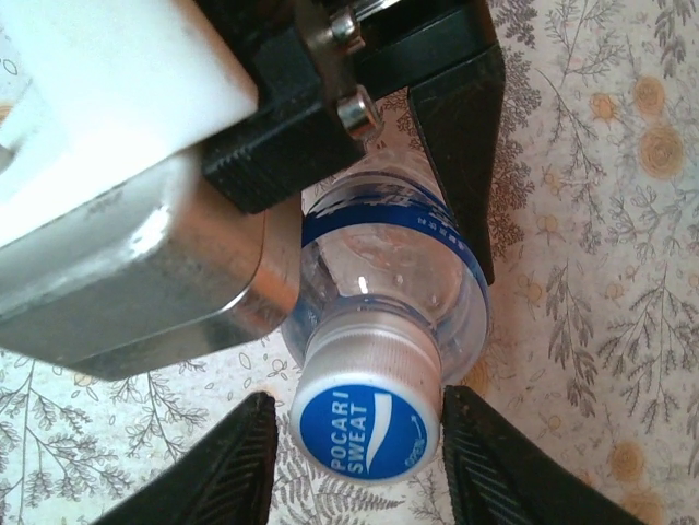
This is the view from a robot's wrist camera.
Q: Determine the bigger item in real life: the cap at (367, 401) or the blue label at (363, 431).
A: The cap.
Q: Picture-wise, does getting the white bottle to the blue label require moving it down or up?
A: Down.
